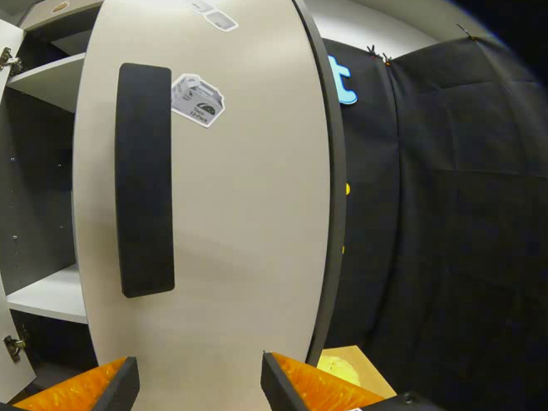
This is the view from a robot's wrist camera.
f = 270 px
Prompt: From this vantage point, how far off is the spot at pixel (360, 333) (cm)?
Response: 105 centimetres

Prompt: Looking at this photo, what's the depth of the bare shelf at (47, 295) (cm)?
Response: 29 centimetres

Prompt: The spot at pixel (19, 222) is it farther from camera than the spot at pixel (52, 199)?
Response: no

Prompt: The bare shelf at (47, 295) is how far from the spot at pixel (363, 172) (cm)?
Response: 107 centimetres

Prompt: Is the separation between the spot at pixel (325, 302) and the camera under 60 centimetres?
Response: yes

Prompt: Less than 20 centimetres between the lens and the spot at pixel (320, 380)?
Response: yes

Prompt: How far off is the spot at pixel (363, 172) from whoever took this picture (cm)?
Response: 102 centimetres

